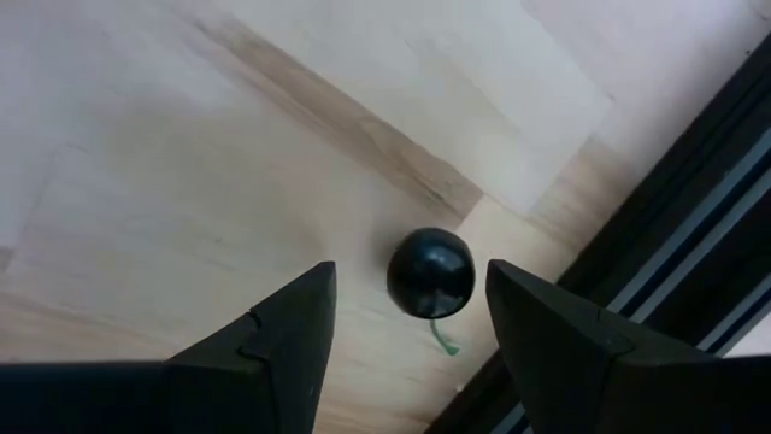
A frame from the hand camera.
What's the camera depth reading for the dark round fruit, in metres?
0.105 m
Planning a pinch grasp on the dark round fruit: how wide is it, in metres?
0.025 m
